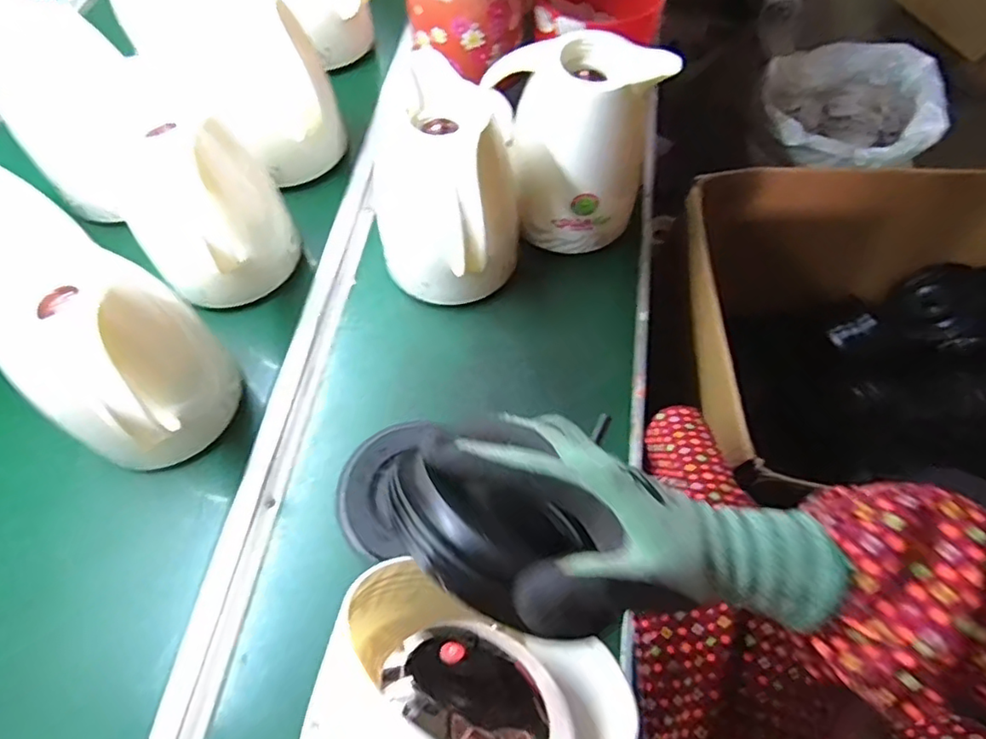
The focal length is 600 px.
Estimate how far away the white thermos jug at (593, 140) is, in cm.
65.5
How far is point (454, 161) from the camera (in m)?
0.55
